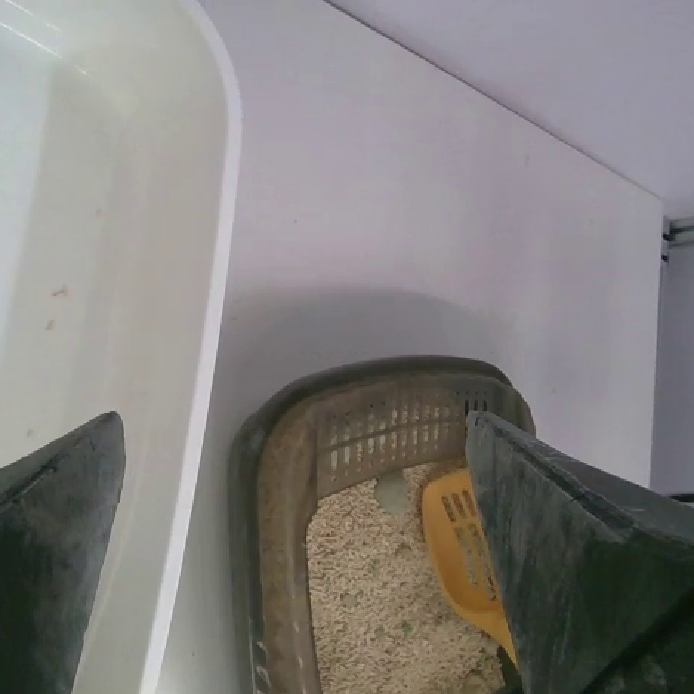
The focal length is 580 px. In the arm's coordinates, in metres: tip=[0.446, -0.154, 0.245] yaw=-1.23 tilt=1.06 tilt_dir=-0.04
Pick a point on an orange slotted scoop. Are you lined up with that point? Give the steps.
Orange slotted scoop: pixel (462, 563)
Going straight down, the gripper lands at: (84, 409)
Error right in the image ≈ 0.284 m
Error up in the image ≈ -0.126 m
Image right, in the arm's axes = (cos(yaw), sin(yaw)) = (cos(-1.23), sin(-1.23)) = (0.334, -0.942)
Image up, in the arm's axes = (-sin(yaw), cos(yaw)) = (0.942, 0.334)
Move = error right × image right + error up × image up = 0.284 × (0.334, -0.942) + (-0.126) × (0.942, 0.334) = (-0.024, -0.310) m
Target = tip + move = (0.446, -0.154) + (-0.024, -0.310) = (0.422, -0.464) m
Distance to move = √((-0.024)² + (-0.310)²) = 0.311 m
Lined up (within 0.02 m)? 0.311 ≥ 0.02, so no
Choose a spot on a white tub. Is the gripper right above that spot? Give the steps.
White tub: pixel (34, 154)
Going straight down, the gripper lands at: (84, 409)
Error right in the image ≈ -0.032 m
Error up in the image ≈ 0.147 m
Image right, in the arm's axes = (cos(yaw), sin(yaw)) = (cos(-1.23), sin(-1.23)) = (0.334, -0.942)
Image up, in the arm's axes = (-sin(yaw), cos(yaw)) = (0.942, 0.334)
Move = error right × image right + error up × image up = -0.032 × (0.334, -0.942) + 0.147 × (0.942, 0.334) = (0.128, 0.079) m
Target = tip + move = (0.446, -0.154) + (0.128, 0.079) = (0.574, -0.075) m
Distance to move = √(0.128² + 0.079²) = 0.150 m
Lined up (within 0.02 m)? 0.150 ≥ 0.02, so no
